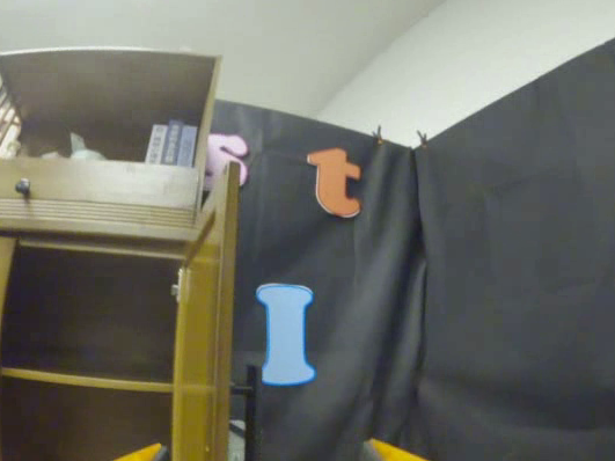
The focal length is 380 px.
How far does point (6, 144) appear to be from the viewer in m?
0.74

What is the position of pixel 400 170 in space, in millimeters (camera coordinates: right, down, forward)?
(348, -262, 1353)

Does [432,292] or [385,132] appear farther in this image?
[385,132]

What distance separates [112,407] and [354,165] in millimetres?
1132

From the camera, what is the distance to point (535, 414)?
651 mm

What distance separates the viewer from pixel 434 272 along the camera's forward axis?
110.4cm

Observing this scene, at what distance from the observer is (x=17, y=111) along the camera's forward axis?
77.3 centimetres

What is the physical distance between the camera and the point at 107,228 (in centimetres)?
48.4

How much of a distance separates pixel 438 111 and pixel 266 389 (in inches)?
54.11

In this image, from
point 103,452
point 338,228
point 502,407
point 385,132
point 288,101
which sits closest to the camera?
point 103,452

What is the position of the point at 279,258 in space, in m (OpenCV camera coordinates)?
(-0.078, 0.091, 1.043)

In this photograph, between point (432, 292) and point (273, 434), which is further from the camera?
point (432, 292)

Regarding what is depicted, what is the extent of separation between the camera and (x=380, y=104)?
1.89 m

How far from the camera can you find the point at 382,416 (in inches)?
35.71

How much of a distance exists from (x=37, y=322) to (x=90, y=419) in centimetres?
28.6

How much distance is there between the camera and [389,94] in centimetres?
185.1

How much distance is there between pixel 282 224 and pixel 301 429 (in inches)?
25.77

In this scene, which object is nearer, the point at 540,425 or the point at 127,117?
the point at 540,425

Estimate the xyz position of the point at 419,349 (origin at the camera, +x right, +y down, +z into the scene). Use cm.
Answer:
(34.7, 38.8, 102.3)

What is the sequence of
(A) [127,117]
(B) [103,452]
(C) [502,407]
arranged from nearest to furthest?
(B) [103,452], (C) [502,407], (A) [127,117]

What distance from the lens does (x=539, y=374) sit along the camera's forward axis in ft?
2.28

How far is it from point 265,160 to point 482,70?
1.01 meters

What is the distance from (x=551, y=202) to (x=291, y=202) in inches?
29.86
